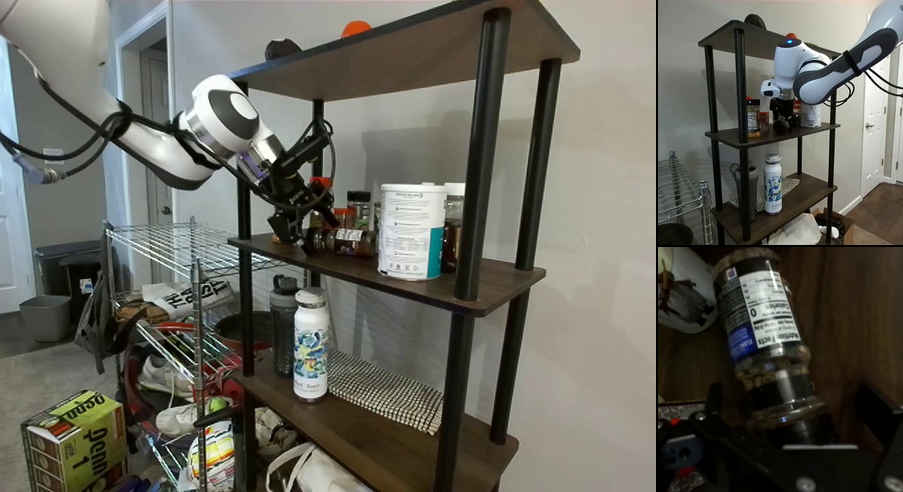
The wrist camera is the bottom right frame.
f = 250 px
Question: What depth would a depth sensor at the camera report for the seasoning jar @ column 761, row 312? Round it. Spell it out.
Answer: Six inches

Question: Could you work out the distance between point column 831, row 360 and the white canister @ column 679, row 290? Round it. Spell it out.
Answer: Five inches

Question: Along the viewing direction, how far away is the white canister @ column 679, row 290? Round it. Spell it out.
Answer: Seven inches

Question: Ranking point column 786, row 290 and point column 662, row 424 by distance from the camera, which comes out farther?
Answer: Point column 786, row 290

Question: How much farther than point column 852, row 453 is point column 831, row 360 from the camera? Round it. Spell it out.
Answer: Three inches

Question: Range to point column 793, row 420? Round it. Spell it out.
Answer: Six inches

